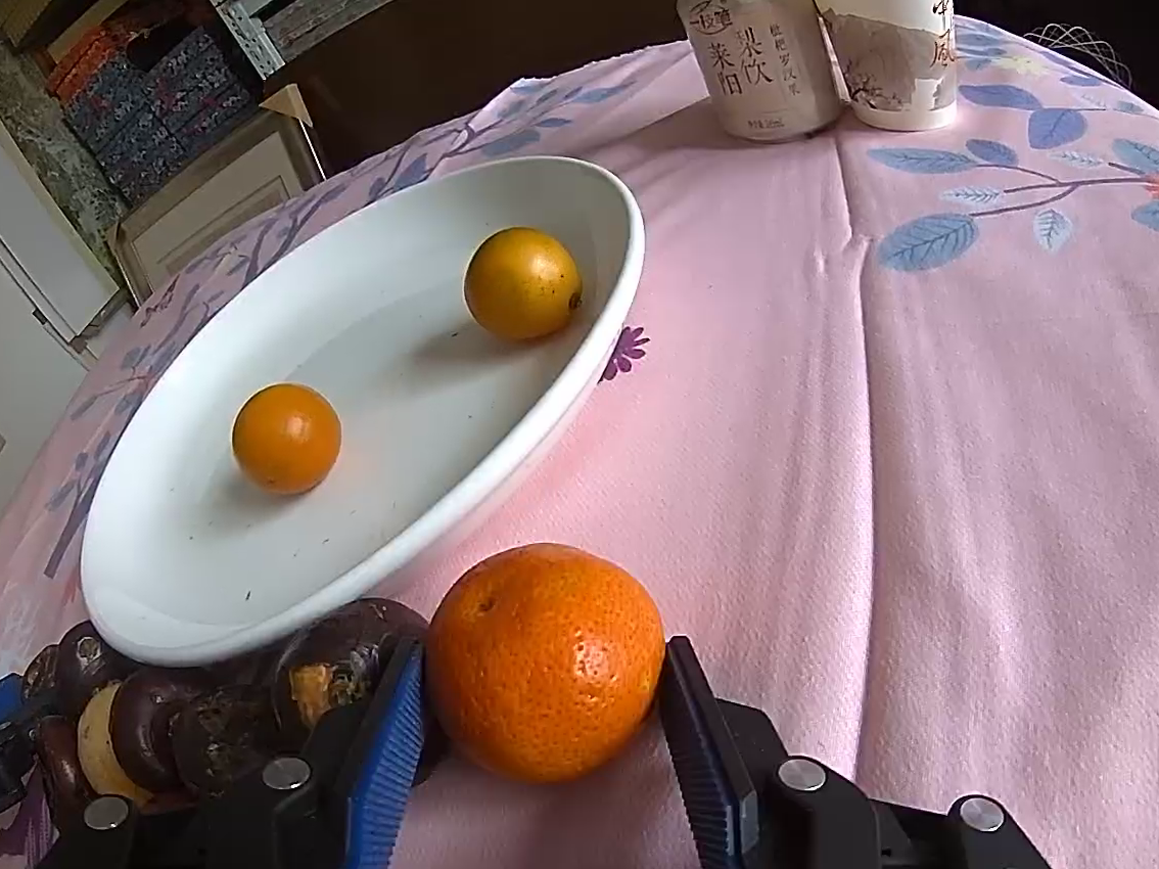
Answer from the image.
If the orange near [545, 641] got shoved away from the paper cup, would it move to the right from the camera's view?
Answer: No.
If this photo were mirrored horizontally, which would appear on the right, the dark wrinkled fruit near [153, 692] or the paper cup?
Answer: The dark wrinkled fruit.
